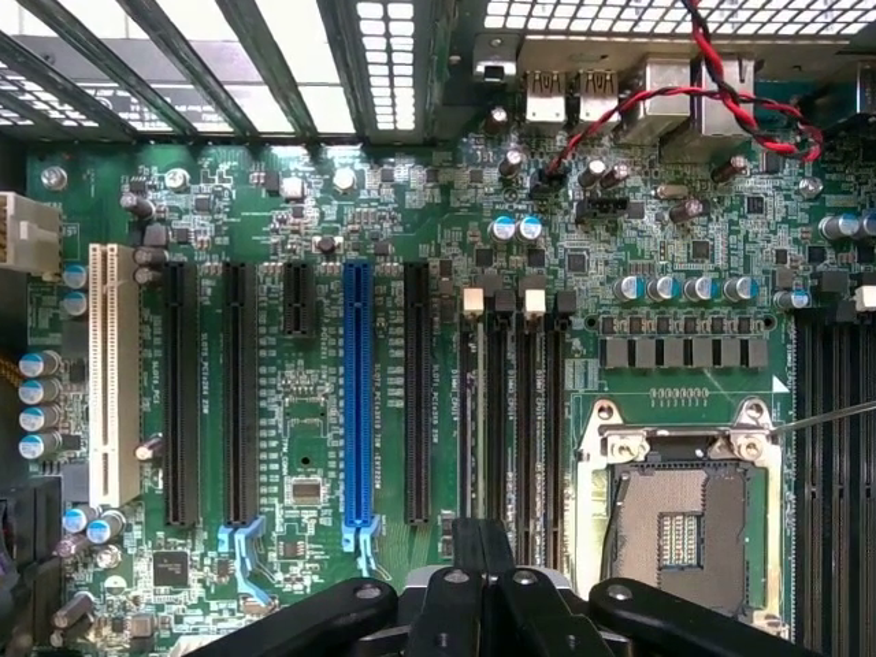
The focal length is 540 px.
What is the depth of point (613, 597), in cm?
9.7
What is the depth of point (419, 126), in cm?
17.8
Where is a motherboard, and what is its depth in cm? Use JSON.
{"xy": [315, 356], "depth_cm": 19.1}
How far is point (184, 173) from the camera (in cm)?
18.8
